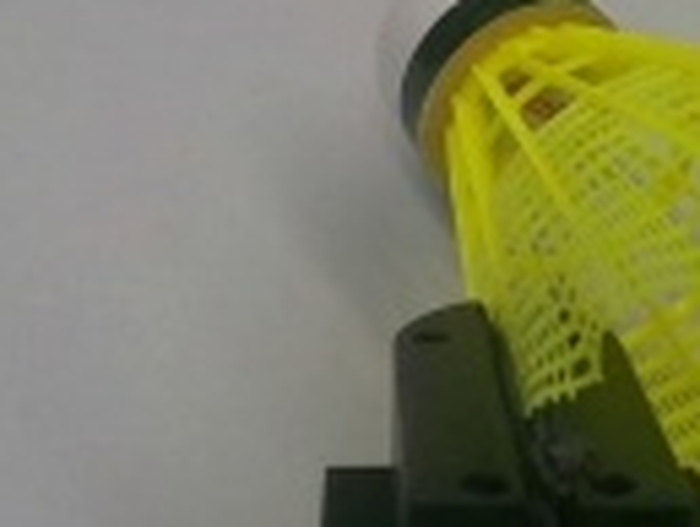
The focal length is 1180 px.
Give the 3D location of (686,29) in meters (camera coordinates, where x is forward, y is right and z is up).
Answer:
(0.179, 0.051, 0.035)

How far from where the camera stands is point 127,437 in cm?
13.2

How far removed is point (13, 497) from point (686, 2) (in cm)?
12.3

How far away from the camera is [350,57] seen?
0.172m

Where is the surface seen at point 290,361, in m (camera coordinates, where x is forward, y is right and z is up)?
(0.139, -0.007, -0.012)

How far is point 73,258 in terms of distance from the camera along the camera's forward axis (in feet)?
0.484

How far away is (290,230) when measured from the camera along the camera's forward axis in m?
0.151

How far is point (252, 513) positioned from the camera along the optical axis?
127 millimetres

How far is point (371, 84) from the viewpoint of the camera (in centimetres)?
16.9

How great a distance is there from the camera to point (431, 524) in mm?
75

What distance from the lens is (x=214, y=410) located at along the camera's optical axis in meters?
0.135

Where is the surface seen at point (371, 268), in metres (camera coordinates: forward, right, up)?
(0.148, 0.003, -0.001)

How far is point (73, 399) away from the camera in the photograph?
135 millimetres
